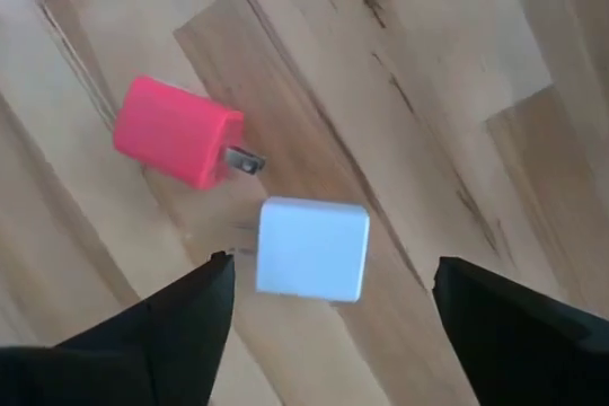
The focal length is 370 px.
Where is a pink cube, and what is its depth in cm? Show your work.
Pixel: (177, 133)
Endpoints: (122, 108), (223, 152)
Apparent size = √((223 − 122)² + (152 − 108)²) = 110 px
Actual size ≈ 4.0 cm
Depth = focal length × actual size ÷ apparent size = 370 × 4.0 ÷ 110 = 13.5 cm
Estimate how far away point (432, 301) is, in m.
0.177
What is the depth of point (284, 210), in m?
0.145
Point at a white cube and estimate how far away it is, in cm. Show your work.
Pixel: (312, 248)
Endpoints: (257, 244), (366, 255)
Apparent size = √((366 − 257)² + (255 − 244)²) = 110 px
Actual size ≈ 4.4 cm
Depth = focal length × actual size ÷ apparent size = 370 × 4.4 ÷ 110 = 14.8 cm
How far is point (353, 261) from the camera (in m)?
0.145
